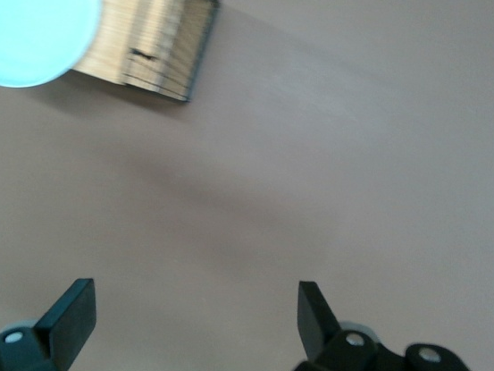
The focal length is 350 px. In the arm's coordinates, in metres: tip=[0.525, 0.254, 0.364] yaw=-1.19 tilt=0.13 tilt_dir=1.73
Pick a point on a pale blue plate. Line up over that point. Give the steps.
Pale blue plate: at (19, 10)
Where the gripper would land: (244, 181)
Gap right in the image: about -0.230 m
Gap up in the image: about 0.209 m
Image right, in the arm's axes = (cos(yaw), sin(yaw)) = (cos(-1.19), sin(-1.19)) = (0.372, -0.928)
Image up, in the arm's axes = (-sin(yaw), cos(yaw)) = (0.928, 0.372)
Move = gap right * image right + gap up * image up = -0.230 * (0.372, -0.928) + 0.209 * (0.928, 0.372) = (0.108, 0.291) m
Target = tip + move = (0.525, 0.254) + (0.108, 0.291) = (0.633, 0.545) m
Length of the move = sqrt(0.108^2 + 0.291^2) = 0.310 m
Already lined up (within 0.02 m)? 0.310 >= 0.02, so no
